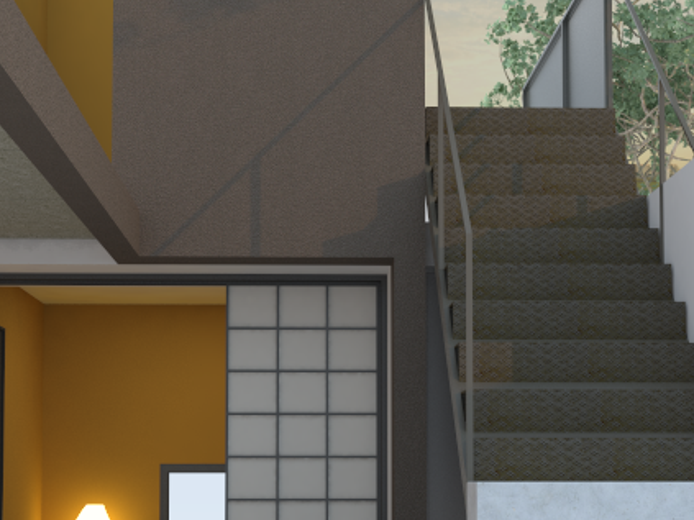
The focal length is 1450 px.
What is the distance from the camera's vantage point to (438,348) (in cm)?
847

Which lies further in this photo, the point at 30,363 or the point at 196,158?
the point at 30,363

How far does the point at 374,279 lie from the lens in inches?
345

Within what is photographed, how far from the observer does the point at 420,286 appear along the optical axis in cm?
809

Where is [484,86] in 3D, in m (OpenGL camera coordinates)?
(1.95, 2.44, -20.86)

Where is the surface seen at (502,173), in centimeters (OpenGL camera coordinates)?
(85, 47, -796)

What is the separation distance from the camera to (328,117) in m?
8.22

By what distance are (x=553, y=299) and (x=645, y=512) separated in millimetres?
1684

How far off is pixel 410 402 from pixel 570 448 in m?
2.05

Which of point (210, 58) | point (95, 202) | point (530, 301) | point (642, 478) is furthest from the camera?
point (210, 58)

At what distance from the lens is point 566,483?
5668mm

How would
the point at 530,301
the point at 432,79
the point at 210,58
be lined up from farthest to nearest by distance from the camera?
the point at 432,79 > the point at 210,58 > the point at 530,301

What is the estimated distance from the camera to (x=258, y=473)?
8677mm

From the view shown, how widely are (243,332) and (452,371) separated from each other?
2.44m

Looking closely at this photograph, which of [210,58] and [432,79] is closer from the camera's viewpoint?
[210,58]

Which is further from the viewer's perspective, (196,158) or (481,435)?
(196,158)

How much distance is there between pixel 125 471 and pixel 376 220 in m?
4.15

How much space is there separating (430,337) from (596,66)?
211 cm

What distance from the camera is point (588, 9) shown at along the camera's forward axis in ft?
31.2

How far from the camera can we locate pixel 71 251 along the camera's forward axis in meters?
8.37

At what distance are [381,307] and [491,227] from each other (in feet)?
4.23

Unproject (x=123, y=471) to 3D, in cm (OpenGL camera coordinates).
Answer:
(-176, -167, -1131)

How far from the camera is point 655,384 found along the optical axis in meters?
6.58
